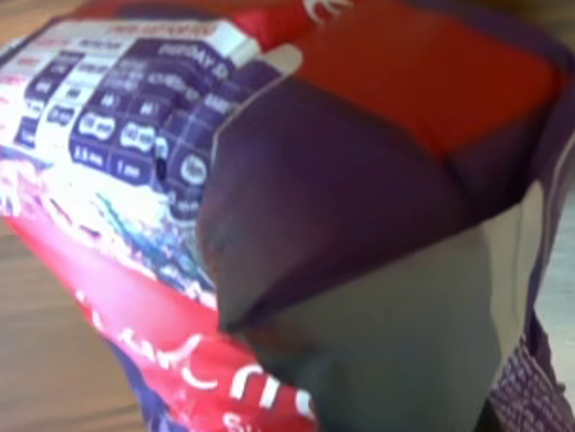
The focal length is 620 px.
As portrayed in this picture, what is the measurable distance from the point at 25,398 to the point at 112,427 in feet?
0.145

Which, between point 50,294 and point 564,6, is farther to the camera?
point 50,294

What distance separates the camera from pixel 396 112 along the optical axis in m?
0.089

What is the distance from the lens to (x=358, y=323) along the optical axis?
0.247 feet

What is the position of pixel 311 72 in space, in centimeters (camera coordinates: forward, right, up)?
(10.0, 0.4, 2.3)

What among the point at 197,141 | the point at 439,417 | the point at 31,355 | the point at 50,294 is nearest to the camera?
the point at 439,417

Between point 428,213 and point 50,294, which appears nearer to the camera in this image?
point 428,213

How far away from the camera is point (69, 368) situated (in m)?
0.296

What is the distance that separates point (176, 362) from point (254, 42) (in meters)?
0.065

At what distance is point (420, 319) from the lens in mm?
75

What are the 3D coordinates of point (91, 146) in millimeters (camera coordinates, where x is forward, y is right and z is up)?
(120, -35, 13)

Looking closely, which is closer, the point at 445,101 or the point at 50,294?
the point at 445,101

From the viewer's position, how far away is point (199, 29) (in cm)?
12.0

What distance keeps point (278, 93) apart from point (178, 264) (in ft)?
0.127

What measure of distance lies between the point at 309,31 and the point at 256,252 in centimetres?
5.0

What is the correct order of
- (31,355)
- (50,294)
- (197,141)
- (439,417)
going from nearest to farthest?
(439,417) → (197,141) → (50,294) → (31,355)

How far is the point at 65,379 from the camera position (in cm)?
30.4

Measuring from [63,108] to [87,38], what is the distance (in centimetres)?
1.7

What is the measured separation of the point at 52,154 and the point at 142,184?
0.89 inches

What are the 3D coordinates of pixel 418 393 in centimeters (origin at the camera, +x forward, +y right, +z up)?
(7.3, 1.6, -2.1)

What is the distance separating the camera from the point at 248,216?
85mm

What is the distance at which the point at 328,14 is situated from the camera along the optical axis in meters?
0.115

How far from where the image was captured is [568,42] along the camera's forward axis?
0.132m
